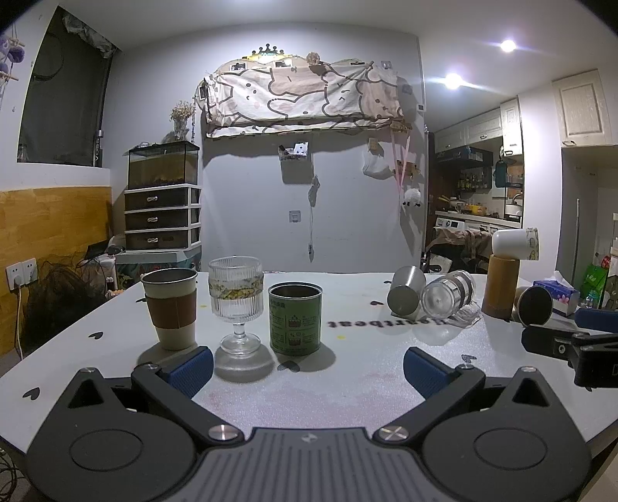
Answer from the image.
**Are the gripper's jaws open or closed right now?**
The gripper is open, with a wide gap between its two jaws.

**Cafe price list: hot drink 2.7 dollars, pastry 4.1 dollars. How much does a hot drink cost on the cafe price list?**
A hot drink costs 2.7 dollars.

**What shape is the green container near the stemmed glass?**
An upright cylinder

**What's the depth to the brown sleeve at (x=170, y=307)?**
About 0.336 meters

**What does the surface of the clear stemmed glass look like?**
It has vertical ribbing, with a patterned band around its bowl.

**What is the true 3D distance from the brown sleeve at (x=170, y=307) to the steel cup at (x=406, y=295)?**
About 0.374 meters

**From where this photo was taken, how far away is the dark metal cup at (x=535, y=306)?**
About 0.416 meters

